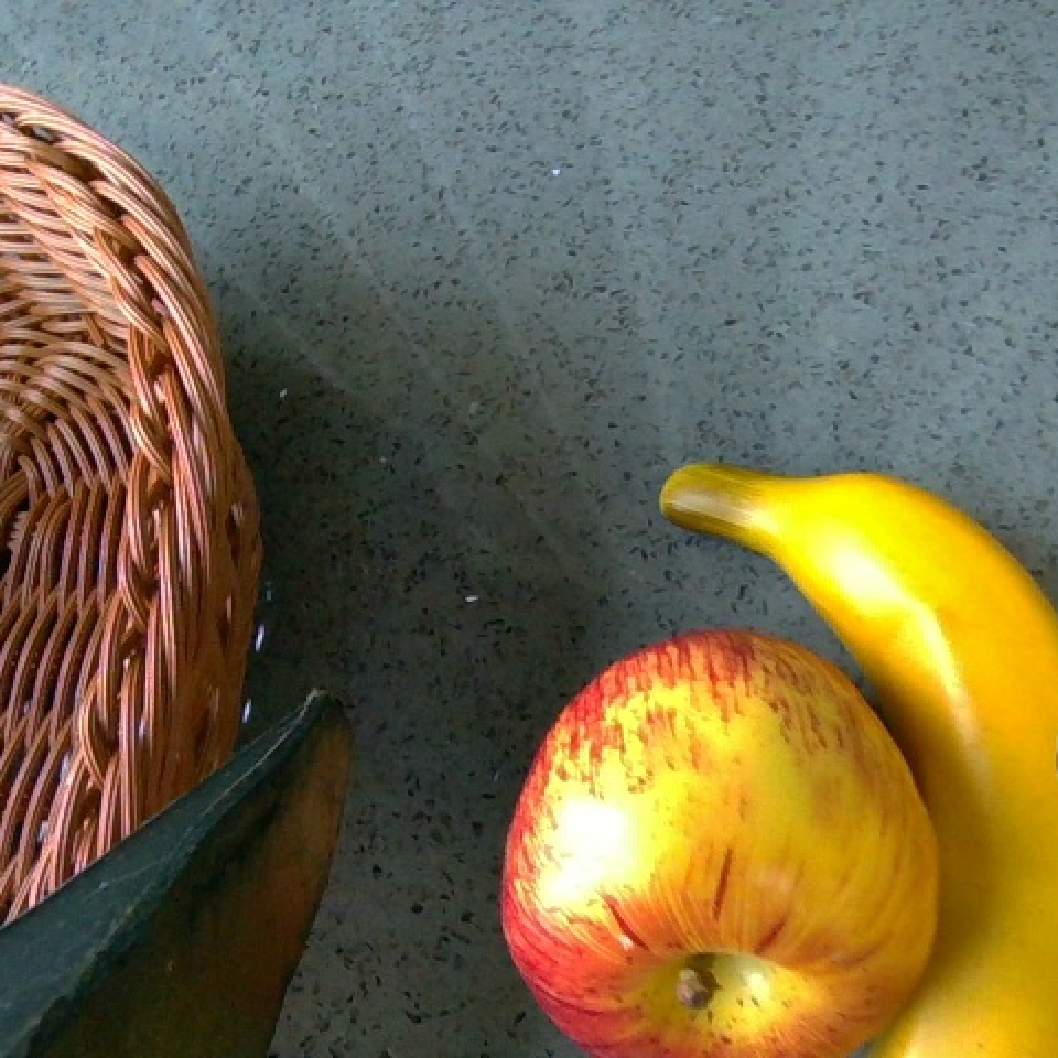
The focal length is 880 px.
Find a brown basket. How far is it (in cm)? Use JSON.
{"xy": [87, 552], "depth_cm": 21.8}
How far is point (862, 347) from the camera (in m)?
0.23
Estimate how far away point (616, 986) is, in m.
0.13
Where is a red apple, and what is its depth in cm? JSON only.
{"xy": [719, 871], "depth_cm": 12.3}
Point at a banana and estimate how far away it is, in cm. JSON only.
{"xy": [968, 660], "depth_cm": 16.5}
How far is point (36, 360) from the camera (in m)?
0.25
